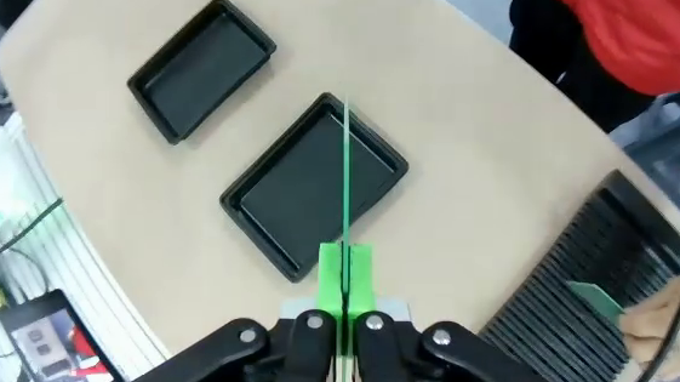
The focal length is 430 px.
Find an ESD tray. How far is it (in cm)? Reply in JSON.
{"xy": [221, 47], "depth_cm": 59.5}
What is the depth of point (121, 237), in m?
0.543
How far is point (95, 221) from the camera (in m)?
0.555
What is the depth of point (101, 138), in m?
0.587
